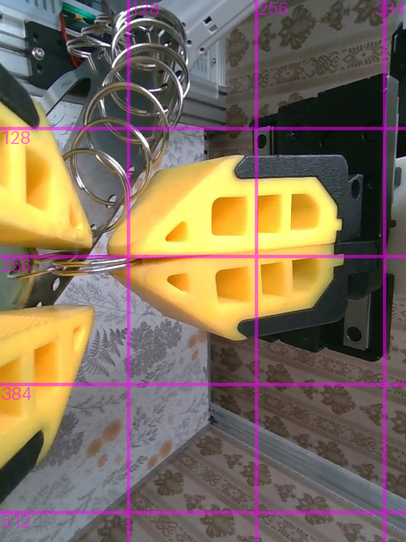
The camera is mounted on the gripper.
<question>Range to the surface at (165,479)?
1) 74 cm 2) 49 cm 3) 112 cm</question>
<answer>1)</answer>
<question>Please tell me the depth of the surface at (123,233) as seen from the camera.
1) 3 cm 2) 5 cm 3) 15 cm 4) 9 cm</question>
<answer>4)</answer>
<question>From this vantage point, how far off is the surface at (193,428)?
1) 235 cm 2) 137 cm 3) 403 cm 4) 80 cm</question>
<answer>4)</answer>
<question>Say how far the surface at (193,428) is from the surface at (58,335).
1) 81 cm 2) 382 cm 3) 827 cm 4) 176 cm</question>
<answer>1)</answer>
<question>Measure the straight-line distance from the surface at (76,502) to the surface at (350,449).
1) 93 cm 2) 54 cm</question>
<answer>2)</answer>
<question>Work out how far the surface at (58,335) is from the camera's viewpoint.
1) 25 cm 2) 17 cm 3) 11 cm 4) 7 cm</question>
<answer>4)</answer>
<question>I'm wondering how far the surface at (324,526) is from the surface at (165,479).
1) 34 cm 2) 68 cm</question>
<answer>1)</answer>
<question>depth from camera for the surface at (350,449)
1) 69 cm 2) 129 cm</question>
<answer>1)</answer>
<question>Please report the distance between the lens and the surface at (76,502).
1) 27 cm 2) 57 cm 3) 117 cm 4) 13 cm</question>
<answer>2)</answer>
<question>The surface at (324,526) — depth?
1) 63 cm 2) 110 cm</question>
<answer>1)</answer>
